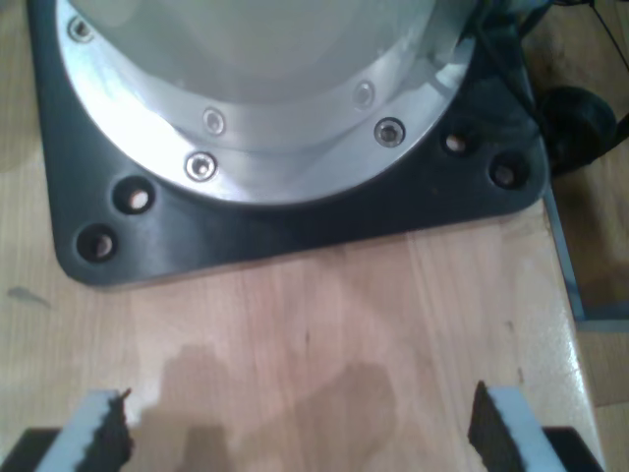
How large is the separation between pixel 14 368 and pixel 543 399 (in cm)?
15.3

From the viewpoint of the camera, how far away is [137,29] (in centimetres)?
11.3

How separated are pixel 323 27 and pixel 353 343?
95 millimetres

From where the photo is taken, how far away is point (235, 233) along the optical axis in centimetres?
17.5

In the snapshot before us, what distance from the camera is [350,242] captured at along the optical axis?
17.4 centimetres

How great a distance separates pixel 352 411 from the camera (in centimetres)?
17.2

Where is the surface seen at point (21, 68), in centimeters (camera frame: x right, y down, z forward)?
(-9.2, -5.4, 18.8)

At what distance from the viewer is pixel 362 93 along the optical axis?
0.492 feet

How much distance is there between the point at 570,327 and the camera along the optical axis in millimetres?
173

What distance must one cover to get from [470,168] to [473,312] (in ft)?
0.14

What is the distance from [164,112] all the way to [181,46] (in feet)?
0.16

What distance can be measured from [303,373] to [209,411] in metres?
0.03

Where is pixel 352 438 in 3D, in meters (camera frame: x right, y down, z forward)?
(0.010, 0.056, 0.171)

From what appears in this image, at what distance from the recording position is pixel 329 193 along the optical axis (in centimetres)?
16.6

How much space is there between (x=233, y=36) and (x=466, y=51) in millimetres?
84

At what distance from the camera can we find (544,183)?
17.3cm

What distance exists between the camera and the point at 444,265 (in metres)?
0.18

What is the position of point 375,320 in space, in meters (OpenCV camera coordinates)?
(0.018, 0.023, 0.176)
